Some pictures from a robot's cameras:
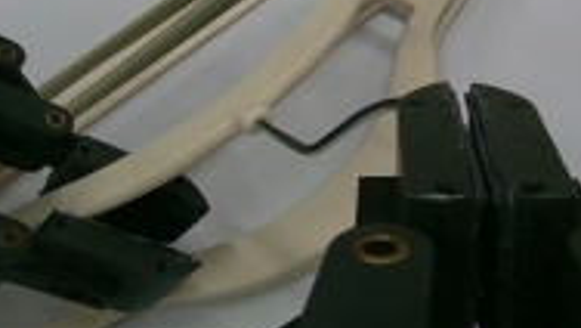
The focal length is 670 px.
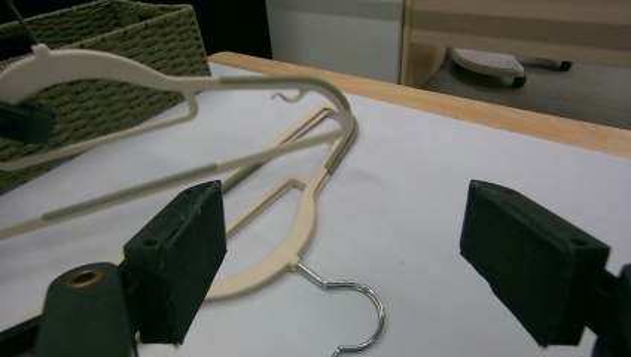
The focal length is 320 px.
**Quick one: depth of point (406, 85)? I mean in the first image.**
approx. 0.226 metres

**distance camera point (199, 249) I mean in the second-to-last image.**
approx. 0.218 metres

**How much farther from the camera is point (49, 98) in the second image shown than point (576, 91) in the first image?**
0.152 metres

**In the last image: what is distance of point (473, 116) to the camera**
approx. 0.422 metres

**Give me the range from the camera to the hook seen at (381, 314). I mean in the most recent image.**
approx. 0.215 metres

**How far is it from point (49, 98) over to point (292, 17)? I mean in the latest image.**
approx. 1.501 metres

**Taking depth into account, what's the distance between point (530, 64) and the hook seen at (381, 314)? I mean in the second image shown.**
approx. 2.114 metres

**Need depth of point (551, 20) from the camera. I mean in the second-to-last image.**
approx. 0.235 metres

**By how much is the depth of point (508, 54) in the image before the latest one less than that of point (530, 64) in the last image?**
1.582 metres

